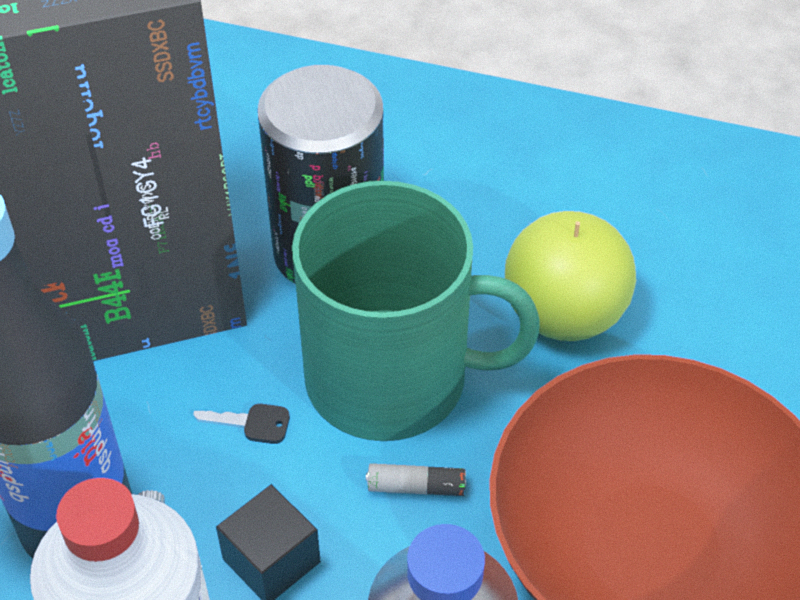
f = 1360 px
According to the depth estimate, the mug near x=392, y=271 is 75 centimetres from the camera.
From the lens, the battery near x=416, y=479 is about 69 centimetres away.
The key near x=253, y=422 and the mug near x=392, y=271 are 11 centimetres apart.
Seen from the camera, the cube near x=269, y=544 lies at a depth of 65 centimetres.
